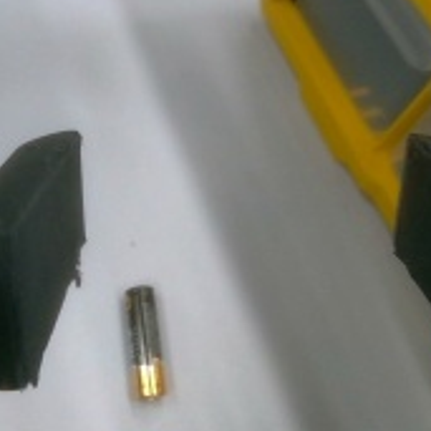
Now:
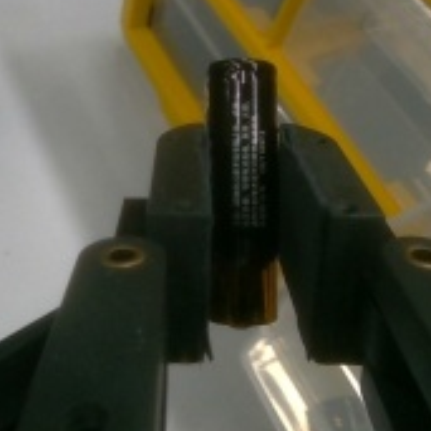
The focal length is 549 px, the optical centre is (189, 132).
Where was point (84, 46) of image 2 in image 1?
[216, 17]
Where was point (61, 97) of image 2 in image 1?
[191, 71]
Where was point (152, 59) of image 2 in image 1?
[295, 37]
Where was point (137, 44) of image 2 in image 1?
[277, 19]
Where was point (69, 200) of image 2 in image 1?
[199, 189]
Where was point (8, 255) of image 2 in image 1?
[133, 246]
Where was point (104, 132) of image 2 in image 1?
[237, 115]
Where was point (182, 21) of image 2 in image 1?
out of view
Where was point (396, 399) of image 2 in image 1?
on the gripper
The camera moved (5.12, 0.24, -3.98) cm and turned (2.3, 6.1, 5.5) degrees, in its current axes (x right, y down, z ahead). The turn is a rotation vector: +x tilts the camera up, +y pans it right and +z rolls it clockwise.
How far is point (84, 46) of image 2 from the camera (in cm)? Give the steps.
In image 1: (216, 17)
Lens distortion: small
With the camera's turn undone = (216, 17) rotated by (-2.3, -6.1, -5.5) degrees = (148, 40)
Disparity in x = 148 − 84 = 64 px
Pixels from centre = 148 − 189 = -41 px
Depth = (focal length × move right − pixels from centre × move ahead) ÷ disparity = (549 × 5.12 − (-41) × (-3.98)) ÷ 64 = (2810.88 − 163.18) ÷ 64 = 2647.7 ÷ 64 = 41.4 cm
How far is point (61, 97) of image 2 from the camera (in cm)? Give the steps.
In image 1: (191, 71)
Lens distortion: small
With the camera's turn undone = (191, 71) rotated by (-2.3, -6.1, -5.5) degrees = (128, 96)
Disparity in x = 128 − 61 = 67 px
Pixels from centre = 128 − 189 = -61 px
Depth = (focal length × move right − pixels from centre × move ahead) ÷ disparity = (549 × 5.12 − (-61) × (-3.98)) ÷ 67 = (2810.88 − 242.78) ÷ 67 = 2568.1 ÷ 67 = 38.3 cm
